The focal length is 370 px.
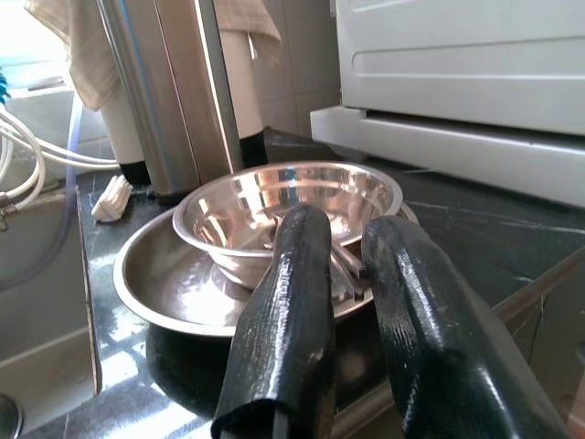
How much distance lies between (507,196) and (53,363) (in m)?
0.621

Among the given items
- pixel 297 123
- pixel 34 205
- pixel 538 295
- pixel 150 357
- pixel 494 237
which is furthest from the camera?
pixel 297 123

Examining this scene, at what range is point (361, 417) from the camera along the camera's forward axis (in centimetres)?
16.4

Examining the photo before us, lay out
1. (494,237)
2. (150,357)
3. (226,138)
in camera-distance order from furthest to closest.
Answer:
(226,138), (494,237), (150,357)

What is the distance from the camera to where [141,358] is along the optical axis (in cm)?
19.9

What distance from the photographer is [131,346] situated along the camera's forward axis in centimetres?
20.9

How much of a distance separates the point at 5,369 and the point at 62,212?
244 millimetres

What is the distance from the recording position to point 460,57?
1.279ft

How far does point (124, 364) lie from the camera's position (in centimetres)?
19.6

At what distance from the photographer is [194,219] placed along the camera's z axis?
0.813 ft

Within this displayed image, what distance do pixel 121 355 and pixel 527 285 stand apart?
24.7 cm

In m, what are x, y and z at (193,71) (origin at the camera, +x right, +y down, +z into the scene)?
(-0.104, -0.149, 0.375)

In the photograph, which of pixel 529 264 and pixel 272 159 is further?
pixel 272 159

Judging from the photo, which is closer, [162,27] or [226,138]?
[162,27]

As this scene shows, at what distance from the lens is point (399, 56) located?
461 millimetres

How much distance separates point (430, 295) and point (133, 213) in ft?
1.279

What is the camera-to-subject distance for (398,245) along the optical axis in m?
0.078

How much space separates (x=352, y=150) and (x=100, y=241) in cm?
34.4

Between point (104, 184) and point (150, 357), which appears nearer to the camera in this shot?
point (150, 357)

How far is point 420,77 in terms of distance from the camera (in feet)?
1.456

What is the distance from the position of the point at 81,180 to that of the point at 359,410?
19.14 inches

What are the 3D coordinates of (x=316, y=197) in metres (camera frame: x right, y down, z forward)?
(0.017, -0.015, 0.282)

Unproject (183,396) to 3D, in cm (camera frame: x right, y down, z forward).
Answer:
(-5.3, 8.6, 17.5)
